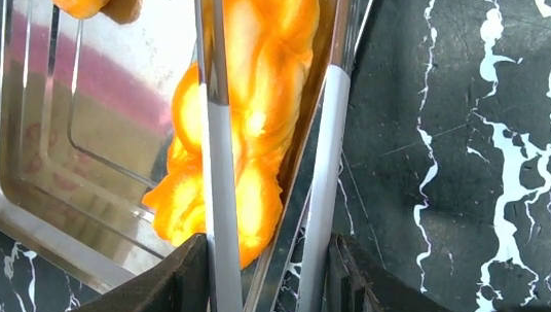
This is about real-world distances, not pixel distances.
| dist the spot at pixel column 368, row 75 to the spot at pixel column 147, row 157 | 14 centimeters |
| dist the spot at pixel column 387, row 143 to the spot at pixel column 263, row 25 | 8 centimeters |
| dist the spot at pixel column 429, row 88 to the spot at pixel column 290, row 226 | 10 centimeters |
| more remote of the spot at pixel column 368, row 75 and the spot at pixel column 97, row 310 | the spot at pixel column 368, row 75 |
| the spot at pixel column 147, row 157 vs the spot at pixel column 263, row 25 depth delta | 8 centimeters |
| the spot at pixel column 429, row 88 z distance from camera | 20 centimeters |
